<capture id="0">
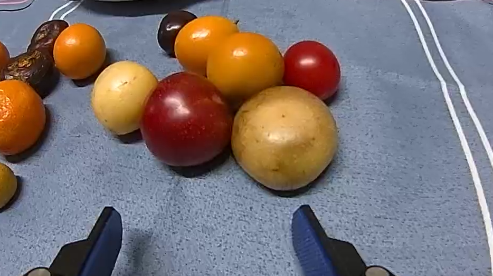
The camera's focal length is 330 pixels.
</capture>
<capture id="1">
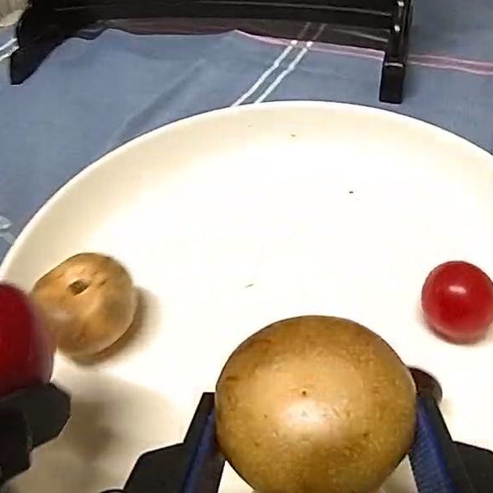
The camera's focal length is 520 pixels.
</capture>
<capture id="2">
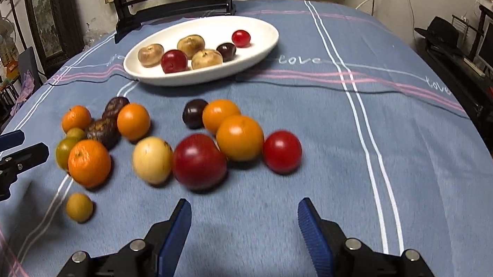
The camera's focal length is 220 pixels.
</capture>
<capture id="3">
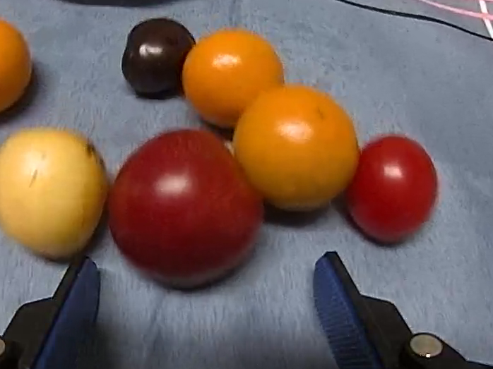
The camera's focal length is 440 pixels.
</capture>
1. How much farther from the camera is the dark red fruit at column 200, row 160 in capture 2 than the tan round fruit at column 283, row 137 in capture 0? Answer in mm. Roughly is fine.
24 millimeters.
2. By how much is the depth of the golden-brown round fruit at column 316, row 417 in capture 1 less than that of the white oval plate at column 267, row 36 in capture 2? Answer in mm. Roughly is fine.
225 millimeters.
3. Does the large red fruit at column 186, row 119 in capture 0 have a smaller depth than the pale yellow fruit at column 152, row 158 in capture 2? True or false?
True.
